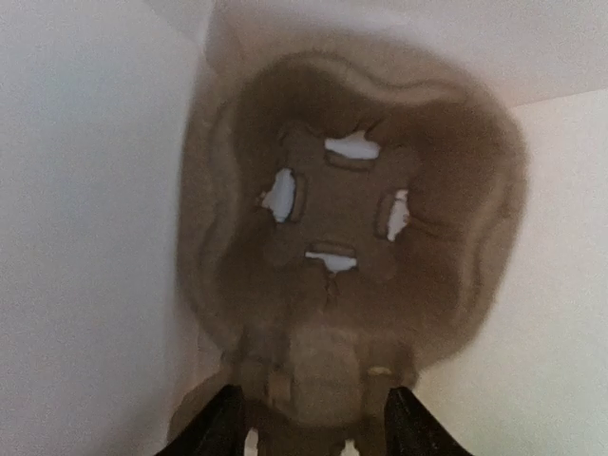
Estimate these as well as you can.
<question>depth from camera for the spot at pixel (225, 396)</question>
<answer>82mm.</answer>
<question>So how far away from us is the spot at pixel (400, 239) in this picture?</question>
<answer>143mm.</answer>
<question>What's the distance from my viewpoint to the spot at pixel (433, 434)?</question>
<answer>62mm.</answer>
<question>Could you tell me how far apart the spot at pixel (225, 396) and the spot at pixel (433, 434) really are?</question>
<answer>57mm.</answer>
